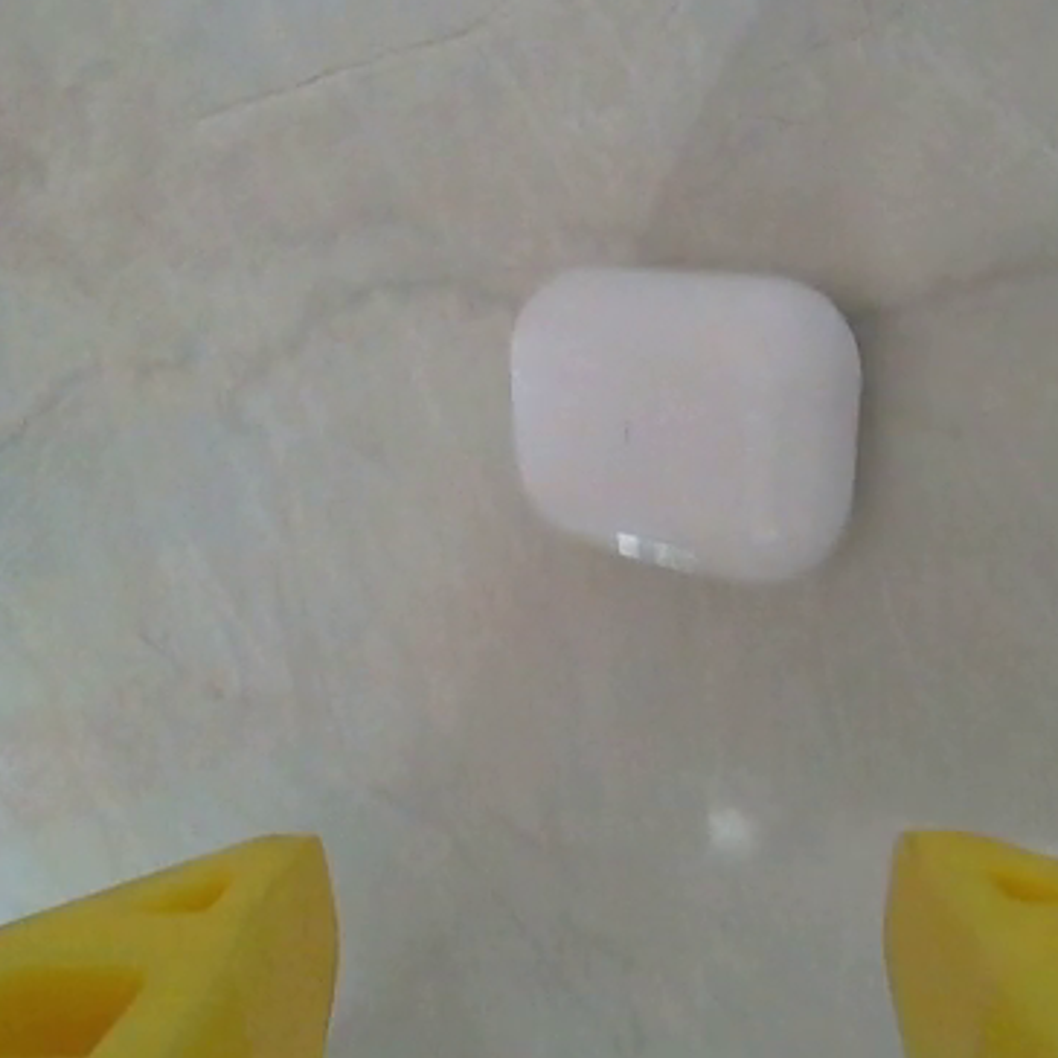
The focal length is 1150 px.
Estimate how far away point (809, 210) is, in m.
0.163
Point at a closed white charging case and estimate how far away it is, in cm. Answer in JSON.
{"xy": [687, 422], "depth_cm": 16.0}
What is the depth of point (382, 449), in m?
0.240
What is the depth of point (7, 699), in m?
0.420
